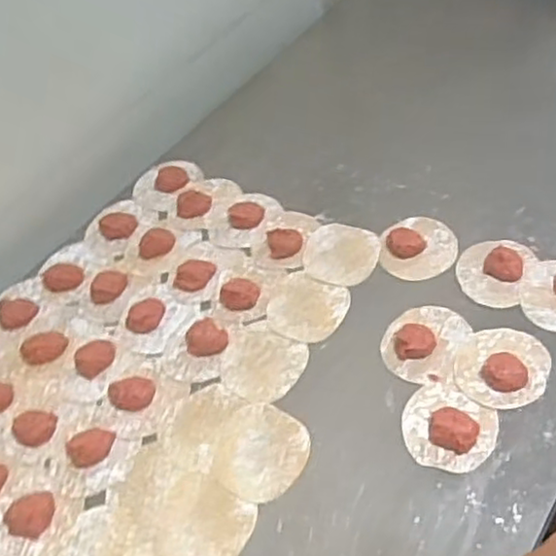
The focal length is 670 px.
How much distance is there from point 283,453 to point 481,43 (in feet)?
2.067

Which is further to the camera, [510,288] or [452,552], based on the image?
[510,288]

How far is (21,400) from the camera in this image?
694 millimetres

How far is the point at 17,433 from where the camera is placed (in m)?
0.677

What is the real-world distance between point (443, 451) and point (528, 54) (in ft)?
1.944

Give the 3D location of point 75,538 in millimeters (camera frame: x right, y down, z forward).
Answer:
(-156, 210, 603)

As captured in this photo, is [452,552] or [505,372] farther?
[505,372]

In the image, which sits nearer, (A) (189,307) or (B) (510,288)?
(B) (510,288)

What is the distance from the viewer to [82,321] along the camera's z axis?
74.4 cm

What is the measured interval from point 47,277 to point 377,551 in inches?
18.24

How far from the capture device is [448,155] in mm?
776

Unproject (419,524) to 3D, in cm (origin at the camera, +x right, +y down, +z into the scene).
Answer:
(11.3, 19.3, 52.6)

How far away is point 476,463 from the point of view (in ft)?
1.763

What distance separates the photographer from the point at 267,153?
2.769 feet

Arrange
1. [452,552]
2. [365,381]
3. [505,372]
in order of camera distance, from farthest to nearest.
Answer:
[365,381] → [505,372] → [452,552]

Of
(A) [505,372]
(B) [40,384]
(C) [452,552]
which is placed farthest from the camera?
(B) [40,384]

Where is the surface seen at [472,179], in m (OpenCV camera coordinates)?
(0.222, -0.112, 0.732)

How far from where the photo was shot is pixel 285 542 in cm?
55.0

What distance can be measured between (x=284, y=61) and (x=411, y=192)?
316 millimetres

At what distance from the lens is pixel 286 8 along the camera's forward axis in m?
1.167

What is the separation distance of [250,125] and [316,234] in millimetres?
209

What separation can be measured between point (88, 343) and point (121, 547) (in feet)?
0.678

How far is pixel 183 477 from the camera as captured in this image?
1.991ft
